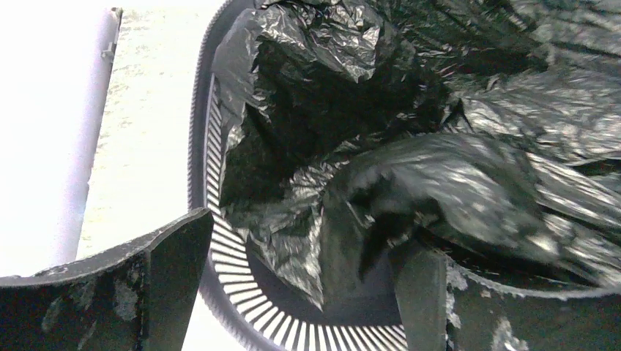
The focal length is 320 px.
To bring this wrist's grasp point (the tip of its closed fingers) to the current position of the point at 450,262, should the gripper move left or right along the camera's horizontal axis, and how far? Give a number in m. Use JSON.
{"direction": "right", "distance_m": 0.044}

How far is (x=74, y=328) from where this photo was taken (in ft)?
0.206

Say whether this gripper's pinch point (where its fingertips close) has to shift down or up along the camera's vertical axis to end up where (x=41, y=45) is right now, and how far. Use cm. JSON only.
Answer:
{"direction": "up", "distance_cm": 19.6}

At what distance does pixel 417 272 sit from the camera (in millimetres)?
103

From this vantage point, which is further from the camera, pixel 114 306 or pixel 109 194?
pixel 109 194

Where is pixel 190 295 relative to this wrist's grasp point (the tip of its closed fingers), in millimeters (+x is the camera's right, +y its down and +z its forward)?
(-40, 28, -27)

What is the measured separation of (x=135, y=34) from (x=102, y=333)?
0.625 meters

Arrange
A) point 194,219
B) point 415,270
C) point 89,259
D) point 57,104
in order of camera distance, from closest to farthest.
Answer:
point 89,259 < point 415,270 < point 194,219 < point 57,104

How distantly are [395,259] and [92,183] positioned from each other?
49.6 centimetres

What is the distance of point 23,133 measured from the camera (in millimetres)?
387

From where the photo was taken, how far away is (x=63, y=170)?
445 millimetres

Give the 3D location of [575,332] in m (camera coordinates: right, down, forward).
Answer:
(0.040, 0.023, 0.047)

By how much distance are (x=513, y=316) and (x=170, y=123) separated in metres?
0.526

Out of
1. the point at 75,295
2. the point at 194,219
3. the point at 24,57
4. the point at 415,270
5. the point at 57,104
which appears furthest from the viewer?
the point at 57,104

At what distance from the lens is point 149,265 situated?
3.59 inches

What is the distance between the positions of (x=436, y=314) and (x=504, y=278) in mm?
25

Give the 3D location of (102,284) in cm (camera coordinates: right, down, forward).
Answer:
(-4.7, 2.4, 7.1)

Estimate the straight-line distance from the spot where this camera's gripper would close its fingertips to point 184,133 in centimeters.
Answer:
40.4

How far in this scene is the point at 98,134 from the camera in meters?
0.499

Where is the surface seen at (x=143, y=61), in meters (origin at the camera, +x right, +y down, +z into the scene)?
(-0.286, -0.200, 0.538)

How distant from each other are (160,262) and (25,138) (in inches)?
16.91

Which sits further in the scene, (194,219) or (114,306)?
(194,219)

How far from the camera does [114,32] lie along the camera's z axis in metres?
0.563

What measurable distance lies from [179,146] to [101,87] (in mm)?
183

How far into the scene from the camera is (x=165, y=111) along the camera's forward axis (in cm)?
50.8

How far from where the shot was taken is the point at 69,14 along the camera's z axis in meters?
0.479
